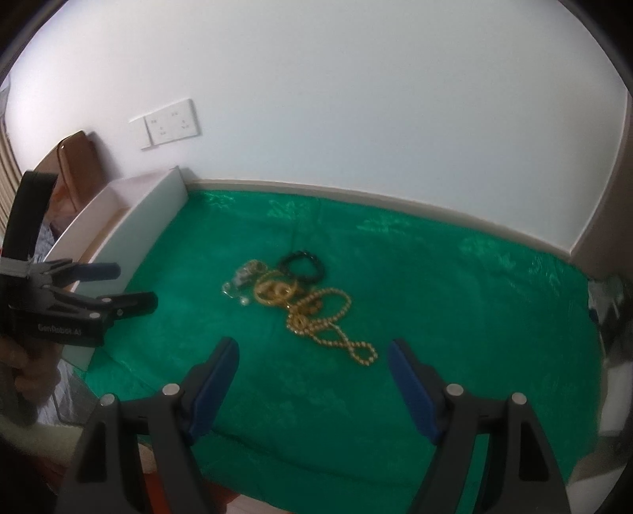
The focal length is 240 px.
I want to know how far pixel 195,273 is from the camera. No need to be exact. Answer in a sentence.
The camera is 39 cm from pixel 195,273.

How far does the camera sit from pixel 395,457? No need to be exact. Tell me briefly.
Estimated at 20 cm.

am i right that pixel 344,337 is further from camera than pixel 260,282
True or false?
False

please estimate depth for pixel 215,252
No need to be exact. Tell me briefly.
42 cm.

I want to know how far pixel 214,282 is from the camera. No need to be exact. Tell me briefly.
About 37 cm from the camera.

